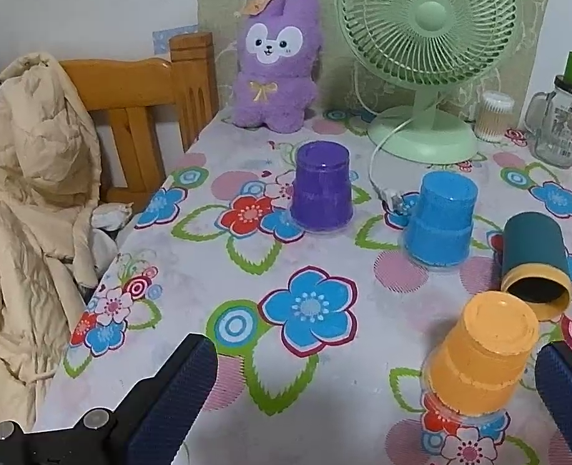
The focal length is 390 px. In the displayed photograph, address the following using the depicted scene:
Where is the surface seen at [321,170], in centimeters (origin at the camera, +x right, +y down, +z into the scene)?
(3.3, -5.9, 36.1)

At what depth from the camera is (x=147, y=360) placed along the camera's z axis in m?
0.30

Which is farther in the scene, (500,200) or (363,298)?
(500,200)

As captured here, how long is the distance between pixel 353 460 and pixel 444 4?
435mm

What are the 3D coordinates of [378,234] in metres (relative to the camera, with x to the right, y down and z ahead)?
(0.097, 0.002, 0.396)

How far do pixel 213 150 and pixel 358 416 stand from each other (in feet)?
1.39

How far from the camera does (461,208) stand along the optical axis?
31.1 centimetres

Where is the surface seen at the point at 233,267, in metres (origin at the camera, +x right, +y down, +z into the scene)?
(-0.051, 0.034, 0.373)

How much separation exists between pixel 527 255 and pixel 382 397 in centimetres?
17.5

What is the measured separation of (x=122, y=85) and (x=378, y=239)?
55.9 centimetres

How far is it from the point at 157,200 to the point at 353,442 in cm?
35.9

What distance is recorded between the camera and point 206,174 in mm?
506

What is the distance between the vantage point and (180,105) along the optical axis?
64.8 centimetres

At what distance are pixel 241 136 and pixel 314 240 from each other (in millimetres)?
268

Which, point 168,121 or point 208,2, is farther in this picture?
point 168,121

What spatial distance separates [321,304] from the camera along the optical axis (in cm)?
33.3

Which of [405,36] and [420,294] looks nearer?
[420,294]

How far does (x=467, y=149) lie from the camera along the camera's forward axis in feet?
1.69

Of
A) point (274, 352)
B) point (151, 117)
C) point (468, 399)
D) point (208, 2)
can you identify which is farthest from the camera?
point (151, 117)

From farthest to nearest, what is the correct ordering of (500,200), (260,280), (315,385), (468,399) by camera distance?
1. (500,200)
2. (260,280)
3. (315,385)
4. (468,399)

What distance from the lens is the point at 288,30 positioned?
1.716 feet

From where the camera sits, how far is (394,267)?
358 millimetres

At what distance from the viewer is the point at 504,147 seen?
54.8 centimetres
